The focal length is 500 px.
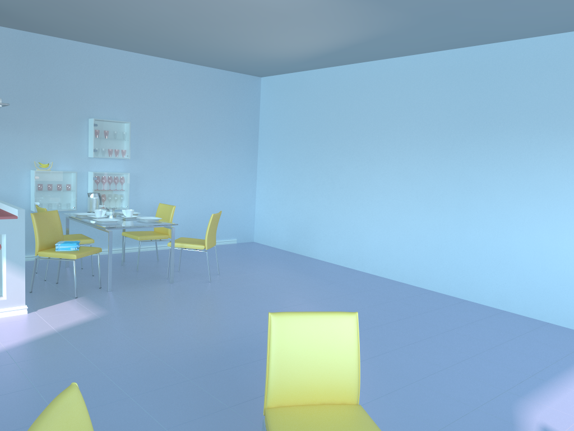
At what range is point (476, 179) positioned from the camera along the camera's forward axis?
4.80m

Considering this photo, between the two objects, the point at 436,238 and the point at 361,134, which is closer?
the point at 436,238

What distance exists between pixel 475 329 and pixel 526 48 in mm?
2611

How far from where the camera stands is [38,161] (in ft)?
18.3

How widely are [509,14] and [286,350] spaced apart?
3.44 m

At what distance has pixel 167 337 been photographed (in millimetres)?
3456

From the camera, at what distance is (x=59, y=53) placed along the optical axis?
5.57 metres

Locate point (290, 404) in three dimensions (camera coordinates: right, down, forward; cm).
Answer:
(1, 69, 182)

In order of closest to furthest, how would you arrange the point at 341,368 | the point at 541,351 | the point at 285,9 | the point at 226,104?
1. the point at 341,368
2. the point at 541,351
3. the point at 285,9
4. the point at 226,104

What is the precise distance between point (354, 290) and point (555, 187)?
206cm

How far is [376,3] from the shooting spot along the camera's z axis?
3814 millimetres

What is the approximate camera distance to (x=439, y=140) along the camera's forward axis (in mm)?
5137

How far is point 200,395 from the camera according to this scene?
2.63 metres

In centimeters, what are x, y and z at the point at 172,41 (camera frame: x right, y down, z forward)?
(-125, -190, 546)

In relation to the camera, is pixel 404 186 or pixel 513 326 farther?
pixel 404 186

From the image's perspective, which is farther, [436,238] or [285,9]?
[436,238]

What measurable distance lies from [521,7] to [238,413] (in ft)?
11.4

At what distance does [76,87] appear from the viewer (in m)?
5.74

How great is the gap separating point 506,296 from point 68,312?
12.4ft

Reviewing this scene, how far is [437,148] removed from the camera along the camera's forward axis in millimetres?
5143

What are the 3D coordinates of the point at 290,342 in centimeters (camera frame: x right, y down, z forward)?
(1, 46, 182)

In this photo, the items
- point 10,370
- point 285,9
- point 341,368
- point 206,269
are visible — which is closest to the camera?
point 341,368

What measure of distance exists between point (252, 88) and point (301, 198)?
1.89m
